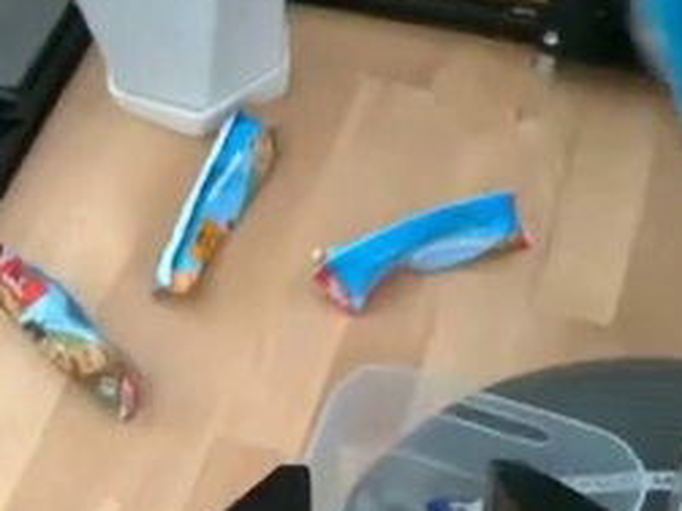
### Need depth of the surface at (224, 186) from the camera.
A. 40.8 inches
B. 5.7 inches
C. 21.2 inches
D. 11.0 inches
C. 21.2 inches

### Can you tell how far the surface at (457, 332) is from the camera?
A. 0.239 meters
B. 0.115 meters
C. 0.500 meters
C. 0.500 meters

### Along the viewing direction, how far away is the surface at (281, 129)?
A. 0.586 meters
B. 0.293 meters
A. 0.586 meters

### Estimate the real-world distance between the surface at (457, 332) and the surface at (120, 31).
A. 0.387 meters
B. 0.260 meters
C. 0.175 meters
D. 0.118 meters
B. 0.260 meters

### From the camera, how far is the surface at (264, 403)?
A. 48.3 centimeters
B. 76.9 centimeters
A. 48.3 centimeters

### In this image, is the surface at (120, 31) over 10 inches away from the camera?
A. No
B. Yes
B. Yes

